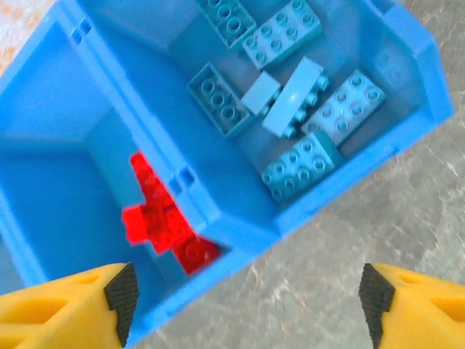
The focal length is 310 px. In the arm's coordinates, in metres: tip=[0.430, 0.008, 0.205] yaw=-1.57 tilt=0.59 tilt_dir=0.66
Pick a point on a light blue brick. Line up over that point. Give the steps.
Light blue brick: pixel (358, 97)
Where the gripper would land: (320, 211)
Error right in the picture ~ 0.024 m
Error up in the picture ~ 0.086 m
Picture right, in the arm's axes = (cos(yaw), sin(yaw)) = (cos(-1.57), sin(-1.57)) = (0.001, -1.000)
Picture up, in the arm's axes = (-sin(yaw), cos(yaw)) = (1.000, 0.001)
Move = error right * picture right + error up * picture up = 0.024 * (0.001, -1.000) + 0.086 * (1.000, 0.001) = (0.086, -0.024) m
Target = tip + move = (0.430, 0.008) + (0.086, -0.024) = (0.516, -0.016) m
Length of the move = sqrt(0.086**2 + (-0.024)**2) = 0.089 m
Lined up before the move (within 0.02 m)? 0.089 >= 0.02, so no
